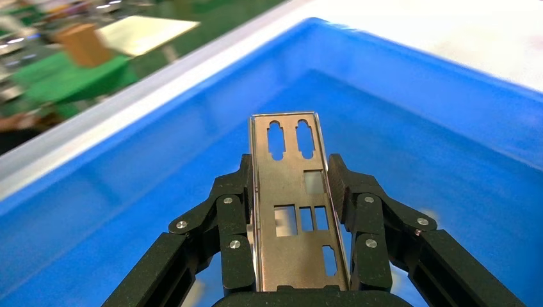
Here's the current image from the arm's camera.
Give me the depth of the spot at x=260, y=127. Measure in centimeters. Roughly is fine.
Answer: The distance between the lens and the spot at x=260, y=127 is 18cm.
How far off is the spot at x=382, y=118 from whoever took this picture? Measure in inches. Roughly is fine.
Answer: The camera is separated from the spot at x=382, y=118 by 14in.
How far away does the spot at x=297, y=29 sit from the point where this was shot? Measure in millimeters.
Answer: The depth of the spot at x=297, y=29 is 357mm.
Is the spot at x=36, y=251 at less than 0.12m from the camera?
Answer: No
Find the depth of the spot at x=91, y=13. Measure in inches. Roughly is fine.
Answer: Looking through the camera, the spot at x=91, y=13 is about 92in away.
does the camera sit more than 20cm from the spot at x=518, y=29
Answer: Yes
